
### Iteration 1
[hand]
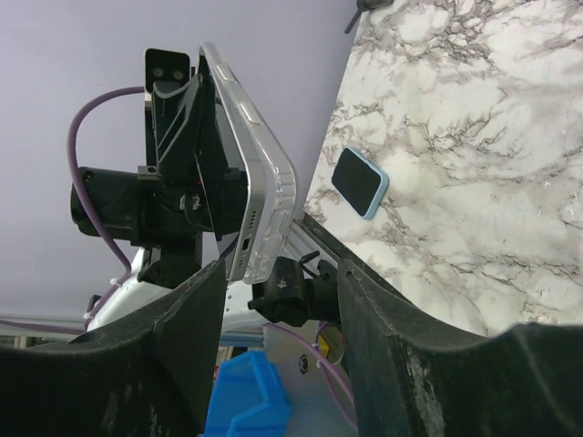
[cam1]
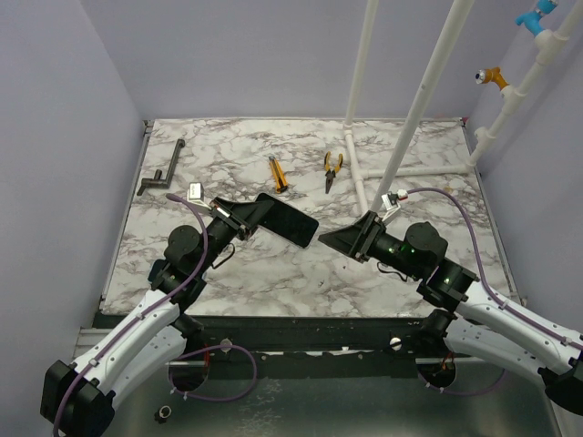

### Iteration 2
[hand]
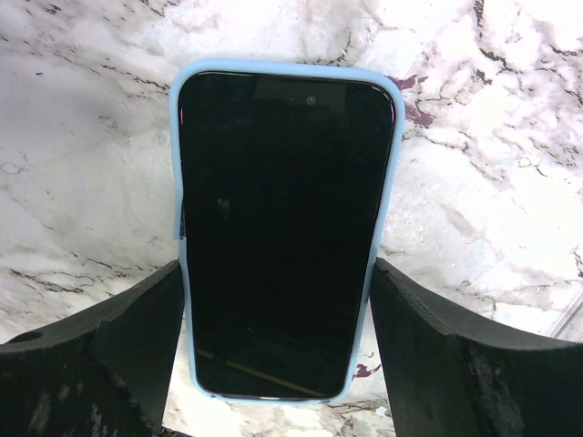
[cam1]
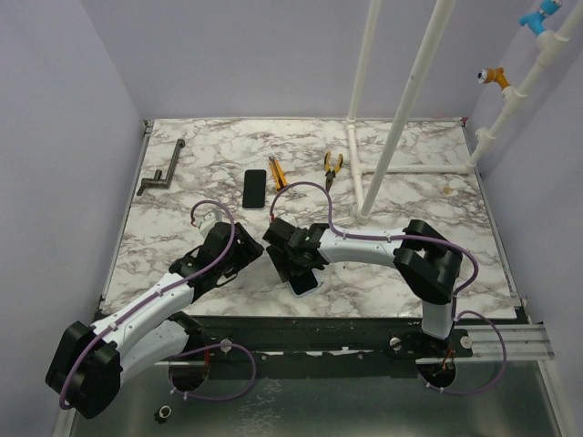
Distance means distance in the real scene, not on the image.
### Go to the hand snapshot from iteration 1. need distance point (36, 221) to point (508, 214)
Looks like 75.0 cm.

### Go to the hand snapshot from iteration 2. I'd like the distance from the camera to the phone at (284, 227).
It's roughly 13.6 cm from the lens.

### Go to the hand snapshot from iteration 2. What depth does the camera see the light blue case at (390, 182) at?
About 13.2 cm from the camera.

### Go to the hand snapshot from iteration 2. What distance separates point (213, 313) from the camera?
Point (213, 313) sits about 15.3 cm away.

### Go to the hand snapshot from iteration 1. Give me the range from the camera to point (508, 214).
About 33.6 cm from the camera.

